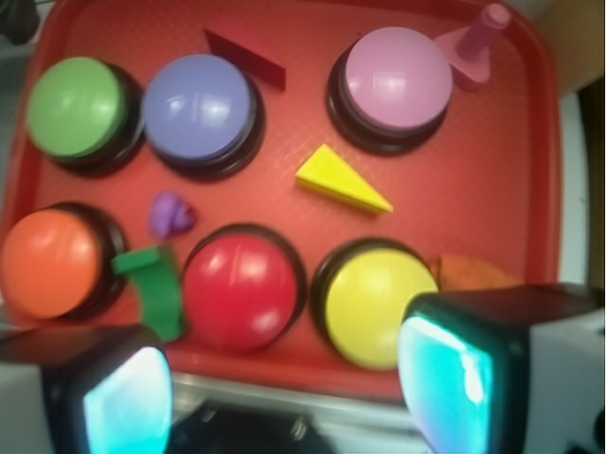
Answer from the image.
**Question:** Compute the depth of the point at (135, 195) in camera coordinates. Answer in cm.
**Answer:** 22.5cm

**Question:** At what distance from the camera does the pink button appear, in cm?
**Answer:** 19.6cm

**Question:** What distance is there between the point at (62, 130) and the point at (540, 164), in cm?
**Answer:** 34.1cm

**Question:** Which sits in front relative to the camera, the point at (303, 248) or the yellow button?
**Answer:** The yellow button

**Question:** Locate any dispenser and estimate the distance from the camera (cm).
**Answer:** Not visible

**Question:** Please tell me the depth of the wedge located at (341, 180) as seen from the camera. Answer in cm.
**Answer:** 19.8cm

